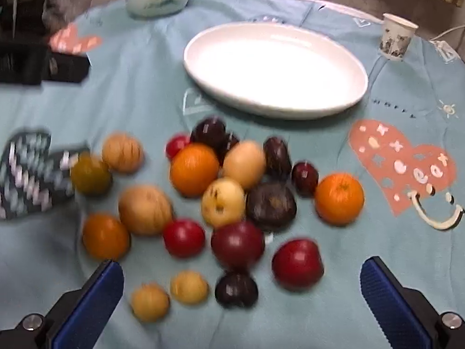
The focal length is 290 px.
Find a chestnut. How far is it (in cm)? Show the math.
Pixel: (270, 203)
Opposite edges: (246, 206), (296, 206)
Apparent span = 296 − 246 = 50 px
Real span ≈ 4.3 cm
Distance = focal length × real span / apparent span = 290 × 4.3 / 50 = 24.9 cm
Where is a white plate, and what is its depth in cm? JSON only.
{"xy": [270, 70], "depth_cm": 39.4}
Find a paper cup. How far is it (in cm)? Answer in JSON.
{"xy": [398, 34], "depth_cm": 43.0}
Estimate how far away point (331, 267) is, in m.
0.227
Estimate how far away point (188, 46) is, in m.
0.368
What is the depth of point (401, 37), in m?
0.433
